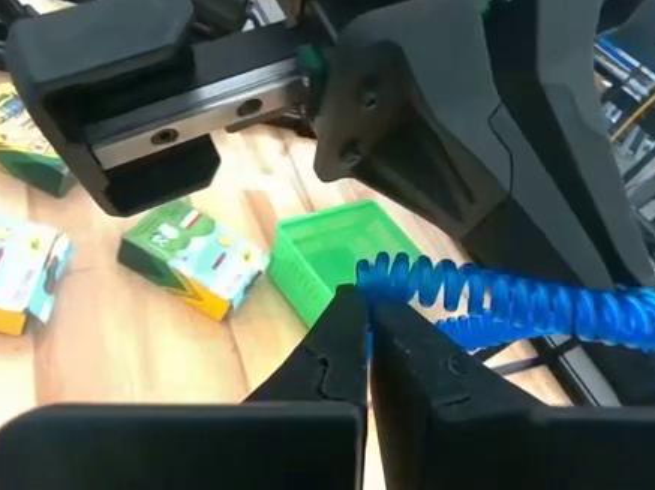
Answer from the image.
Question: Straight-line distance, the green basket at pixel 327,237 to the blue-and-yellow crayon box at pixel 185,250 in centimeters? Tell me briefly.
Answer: My estimate is 15.8 cm.

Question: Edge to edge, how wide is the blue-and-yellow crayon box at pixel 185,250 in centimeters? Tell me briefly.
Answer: Around 10.0 cm, I'd say.

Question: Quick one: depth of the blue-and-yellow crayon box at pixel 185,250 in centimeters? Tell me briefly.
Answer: Roughly 38.6 cm.

